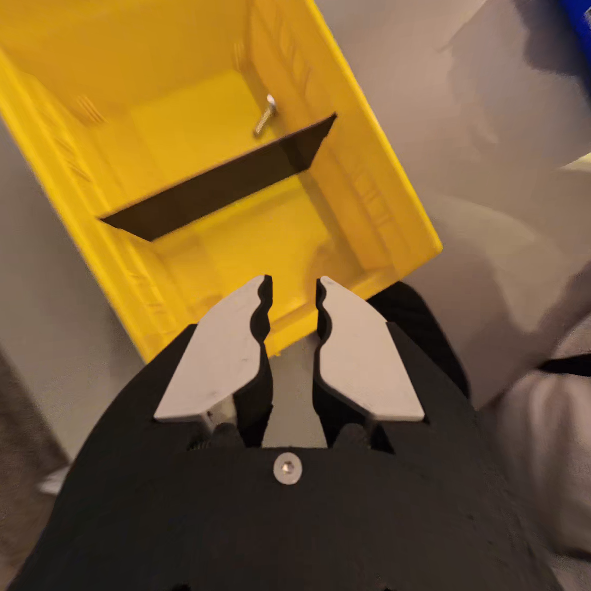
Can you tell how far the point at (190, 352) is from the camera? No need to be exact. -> roughly 3 in
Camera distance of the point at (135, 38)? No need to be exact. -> roughly 8 in
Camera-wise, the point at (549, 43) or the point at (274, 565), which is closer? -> the point at (274, 565)
